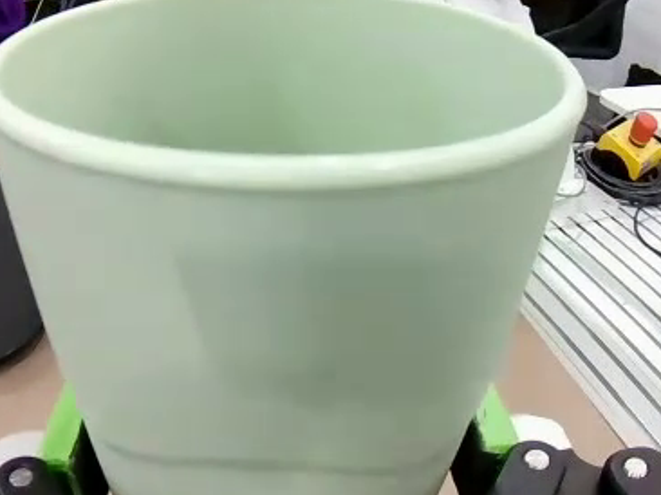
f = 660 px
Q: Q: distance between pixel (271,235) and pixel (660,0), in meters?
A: That's roughly 3.343 m.
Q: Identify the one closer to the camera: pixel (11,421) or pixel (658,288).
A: Should be pixel (11,421).
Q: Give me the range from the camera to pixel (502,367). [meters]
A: Depth: 0.396 m.
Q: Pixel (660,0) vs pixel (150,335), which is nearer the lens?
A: That's pixel (150,335).
